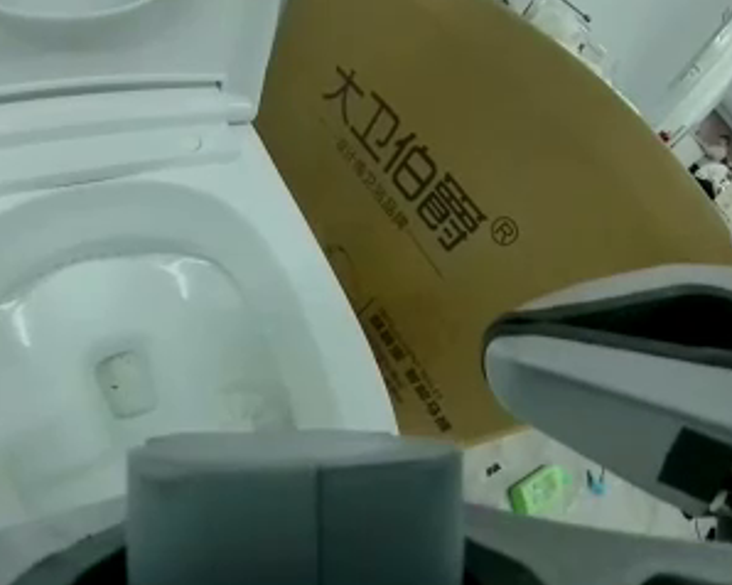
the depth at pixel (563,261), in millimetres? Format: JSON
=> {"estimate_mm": 418}
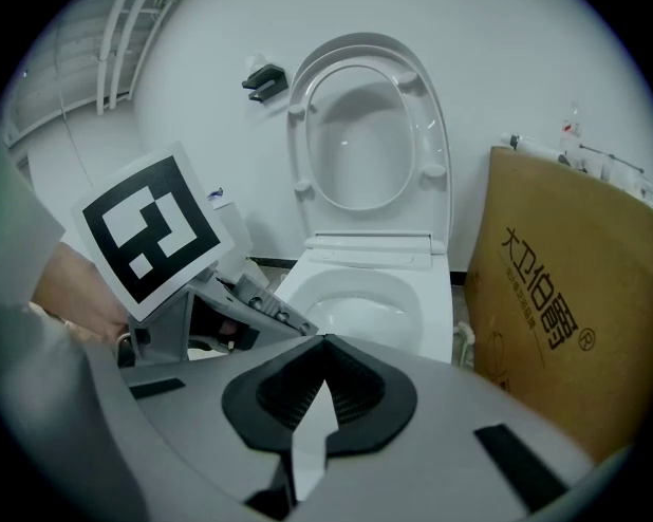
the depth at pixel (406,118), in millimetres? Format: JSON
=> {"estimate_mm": 260}
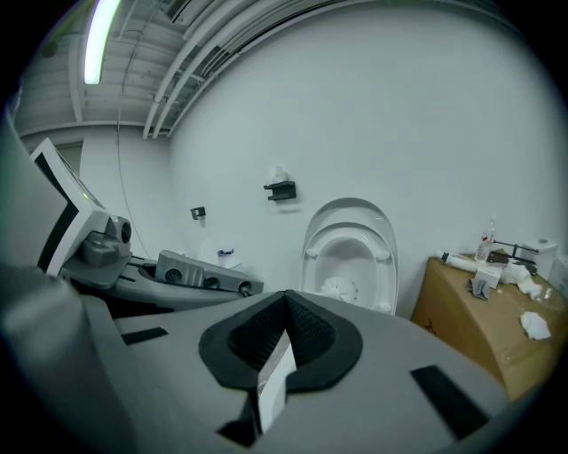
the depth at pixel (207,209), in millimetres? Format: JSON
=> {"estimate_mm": 1363}
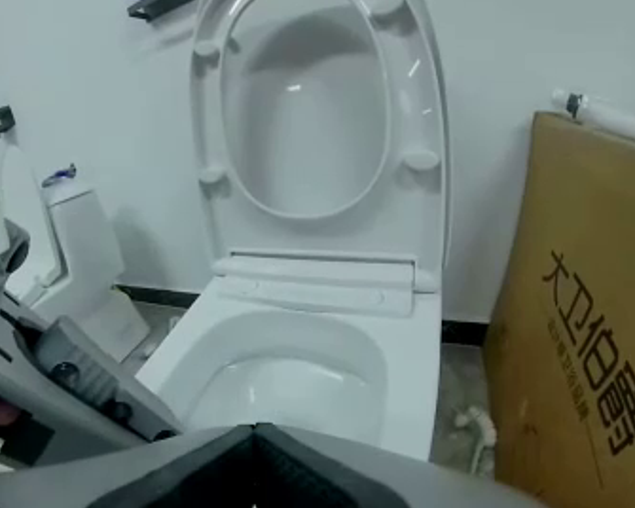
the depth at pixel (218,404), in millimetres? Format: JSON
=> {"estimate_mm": 404}
